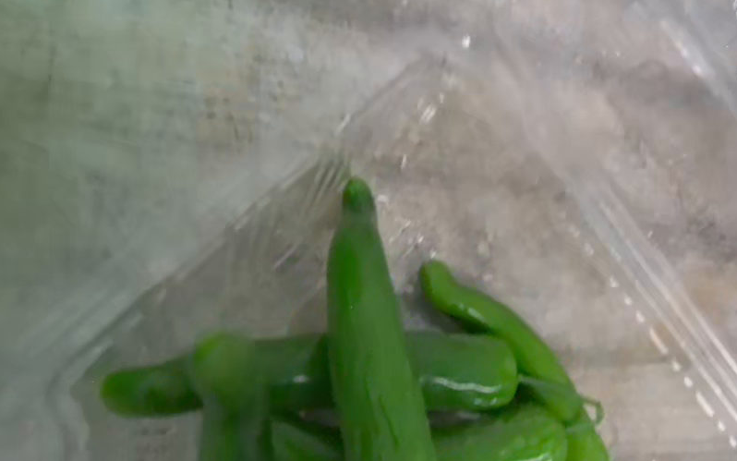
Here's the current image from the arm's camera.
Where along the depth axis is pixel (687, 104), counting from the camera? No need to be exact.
24 cm or so.
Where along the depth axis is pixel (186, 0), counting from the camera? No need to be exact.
19 cm or so.
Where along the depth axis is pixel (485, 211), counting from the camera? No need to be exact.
20 cm or so.
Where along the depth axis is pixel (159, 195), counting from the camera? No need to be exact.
18 cm or so.
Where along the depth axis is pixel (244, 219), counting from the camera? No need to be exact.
18 cm or so.
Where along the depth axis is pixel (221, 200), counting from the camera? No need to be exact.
18 cm or so.
